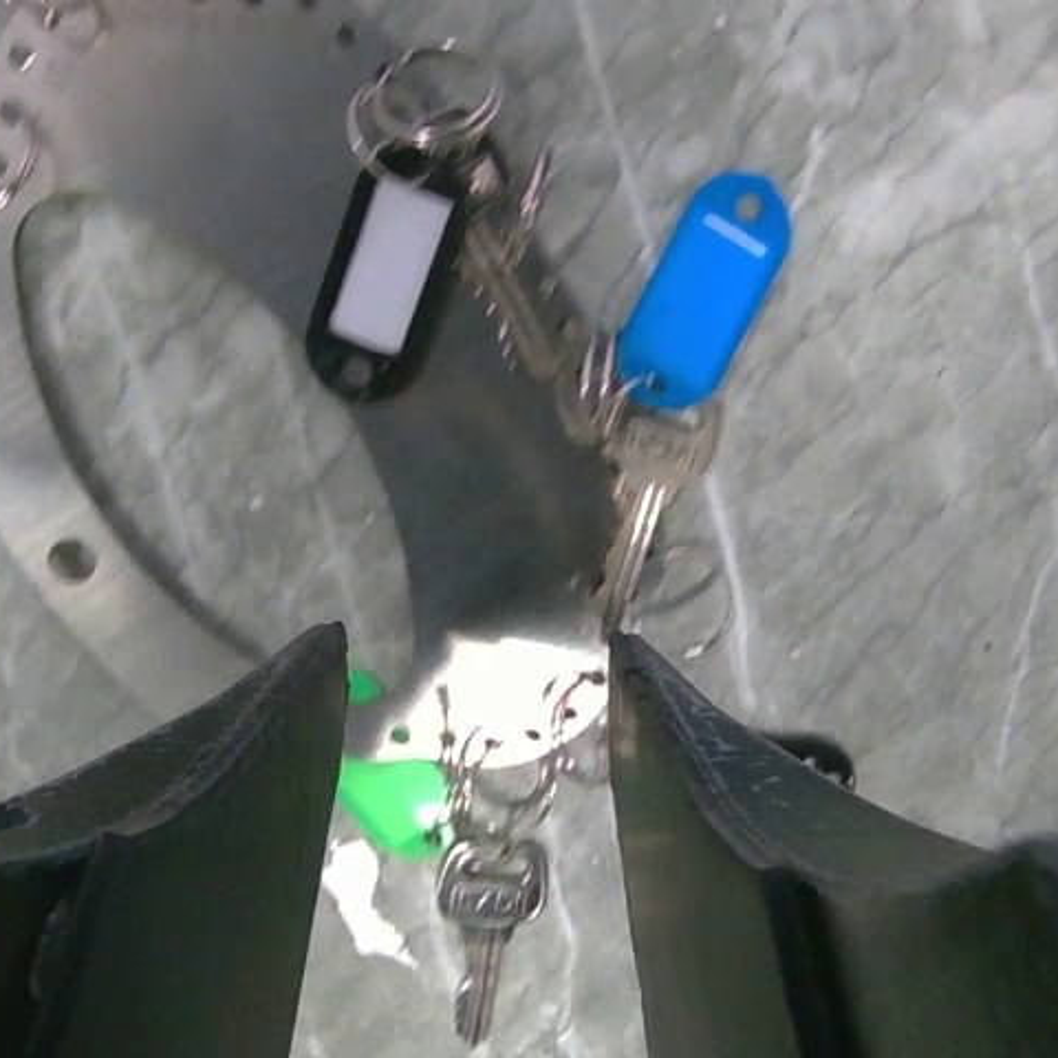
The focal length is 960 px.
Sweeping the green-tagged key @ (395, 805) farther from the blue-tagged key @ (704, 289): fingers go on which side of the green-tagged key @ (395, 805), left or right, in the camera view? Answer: Right
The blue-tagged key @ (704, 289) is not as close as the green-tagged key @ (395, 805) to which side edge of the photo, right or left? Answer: Left
